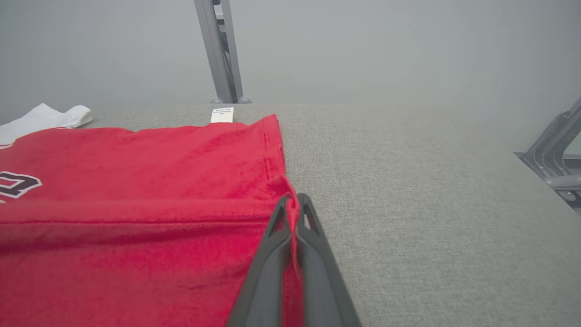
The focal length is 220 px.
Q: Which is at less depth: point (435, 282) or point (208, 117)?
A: point (435, 282)
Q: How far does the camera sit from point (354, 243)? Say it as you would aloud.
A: six inches
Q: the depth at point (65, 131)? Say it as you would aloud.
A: nine inches
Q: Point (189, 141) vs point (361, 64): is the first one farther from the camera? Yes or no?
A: no
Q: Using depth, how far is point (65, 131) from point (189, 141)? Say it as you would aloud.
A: six inches
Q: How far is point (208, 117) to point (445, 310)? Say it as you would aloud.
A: twelve inches
